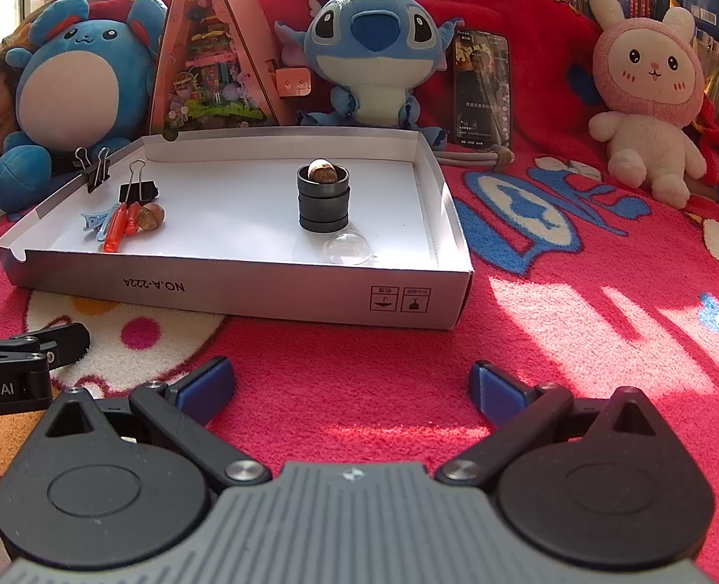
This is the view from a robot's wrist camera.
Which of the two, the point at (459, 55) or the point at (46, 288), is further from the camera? It would be the point at (459, 55).
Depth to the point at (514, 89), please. It's roughly 39.5 cm from the lens.
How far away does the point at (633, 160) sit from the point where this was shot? 32.5 cm, roughly.
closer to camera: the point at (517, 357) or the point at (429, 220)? The point at (517, 357) is nearer.
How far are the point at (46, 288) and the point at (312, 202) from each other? I get 18.8 cm.
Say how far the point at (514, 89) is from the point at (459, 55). Just about 8.4 cm.
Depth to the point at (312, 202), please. It's 22.7 cm away.
